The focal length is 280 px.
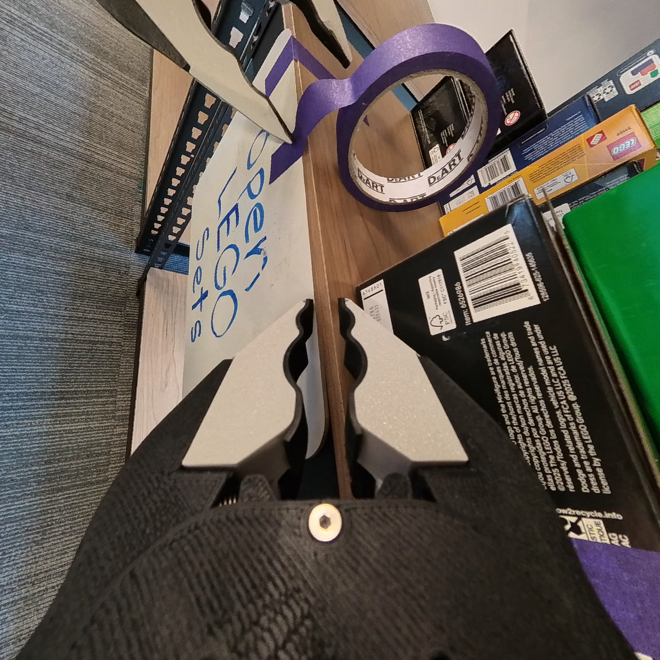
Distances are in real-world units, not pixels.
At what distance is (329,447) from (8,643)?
710 mm

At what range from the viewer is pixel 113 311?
64.2cm

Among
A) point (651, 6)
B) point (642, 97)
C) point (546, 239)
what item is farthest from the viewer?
point (651, 6)

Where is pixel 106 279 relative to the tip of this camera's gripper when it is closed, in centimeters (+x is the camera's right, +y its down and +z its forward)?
(-52.6, -10.6, 50.0)

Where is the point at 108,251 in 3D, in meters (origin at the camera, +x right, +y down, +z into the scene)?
(-0.537, -0.191, 0.673)

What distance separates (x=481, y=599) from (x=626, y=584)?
7.5cm

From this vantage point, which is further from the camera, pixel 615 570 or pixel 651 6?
pixel 651 6

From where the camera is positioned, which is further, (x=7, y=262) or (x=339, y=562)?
(x=7, y=262)

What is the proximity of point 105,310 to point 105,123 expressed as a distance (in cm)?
54.7

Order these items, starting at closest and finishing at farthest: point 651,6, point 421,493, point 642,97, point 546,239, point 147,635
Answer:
point 147,635 → point 421,493 → point 546,239 → point 642,97 → point 651,6

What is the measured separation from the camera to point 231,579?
4.4 cm

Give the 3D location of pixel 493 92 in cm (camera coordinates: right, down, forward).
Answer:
(8.4, -12.1, 14.2)

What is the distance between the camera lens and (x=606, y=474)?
82mm

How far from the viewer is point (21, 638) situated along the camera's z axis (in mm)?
431

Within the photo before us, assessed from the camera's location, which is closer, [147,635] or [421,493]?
[147,635]

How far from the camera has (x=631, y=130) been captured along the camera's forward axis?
208 mm

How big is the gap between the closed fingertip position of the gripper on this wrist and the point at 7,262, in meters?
0.762

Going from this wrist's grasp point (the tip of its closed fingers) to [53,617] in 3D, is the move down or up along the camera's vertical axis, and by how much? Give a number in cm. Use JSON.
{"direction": "down", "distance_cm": 5.8}

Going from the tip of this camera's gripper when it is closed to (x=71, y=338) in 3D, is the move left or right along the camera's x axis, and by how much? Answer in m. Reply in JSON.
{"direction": "left", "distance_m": 0.539}

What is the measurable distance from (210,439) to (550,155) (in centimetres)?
33.7

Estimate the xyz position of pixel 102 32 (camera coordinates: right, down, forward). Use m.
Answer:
(-0.684, -0.893, 0.832)

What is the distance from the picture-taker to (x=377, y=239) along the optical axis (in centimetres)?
20.6

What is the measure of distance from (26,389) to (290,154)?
2.201 feet

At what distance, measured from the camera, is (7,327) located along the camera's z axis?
0.524 meters

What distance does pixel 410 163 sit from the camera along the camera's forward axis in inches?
12.18

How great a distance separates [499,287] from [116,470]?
74.0 cm

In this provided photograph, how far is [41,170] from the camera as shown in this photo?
633 millimetres
